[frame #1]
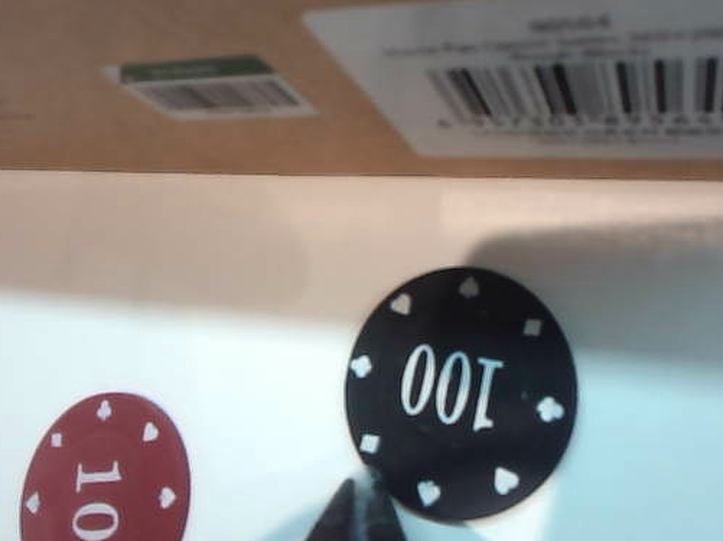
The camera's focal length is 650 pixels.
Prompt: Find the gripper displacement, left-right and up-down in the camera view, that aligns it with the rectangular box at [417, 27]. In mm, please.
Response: Right by 8mm, up by 62mm

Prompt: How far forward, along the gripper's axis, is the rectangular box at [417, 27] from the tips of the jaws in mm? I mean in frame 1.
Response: 13mm

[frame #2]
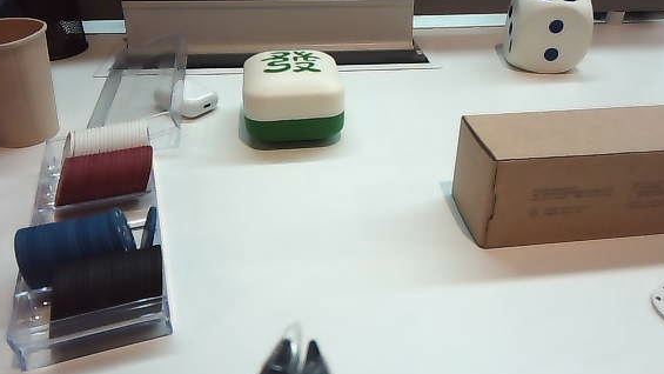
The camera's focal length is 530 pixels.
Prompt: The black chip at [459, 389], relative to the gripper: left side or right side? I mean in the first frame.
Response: Right

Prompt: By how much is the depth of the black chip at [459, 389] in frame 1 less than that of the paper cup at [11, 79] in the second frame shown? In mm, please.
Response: 320mm

